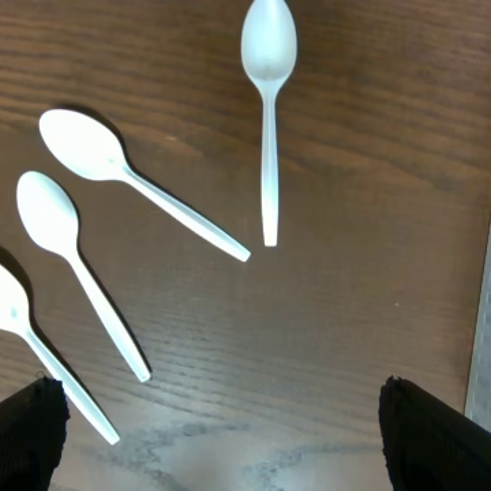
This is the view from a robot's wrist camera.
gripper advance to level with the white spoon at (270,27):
256 millimeters
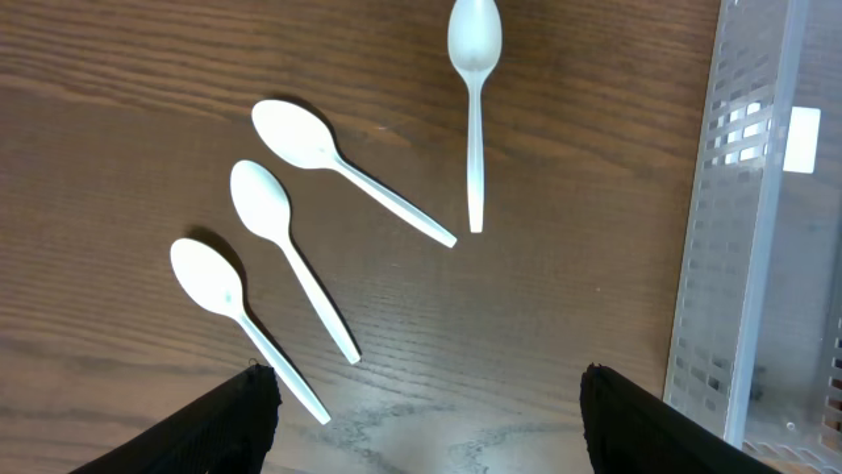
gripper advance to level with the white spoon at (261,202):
217 millimeters
